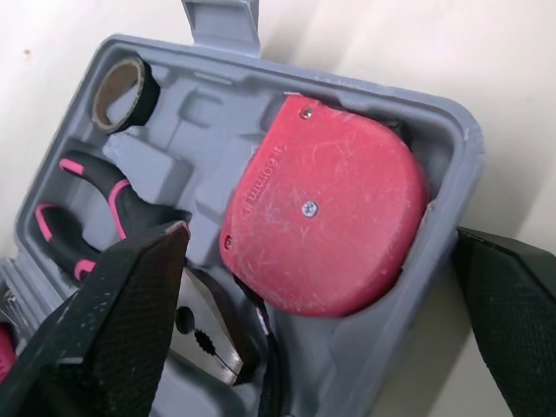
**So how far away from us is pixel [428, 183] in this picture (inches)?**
About 3.5 in from the camera.

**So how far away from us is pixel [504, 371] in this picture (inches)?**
About 2.9 in from the camera.

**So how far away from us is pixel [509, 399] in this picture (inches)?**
About 2.9 in from the camera.

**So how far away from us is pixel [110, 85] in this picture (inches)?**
About 7.5 in from the camera.

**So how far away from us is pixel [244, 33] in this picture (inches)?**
About 5.0 in from the camera.

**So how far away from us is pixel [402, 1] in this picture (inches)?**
About 4.6 in from the camera.

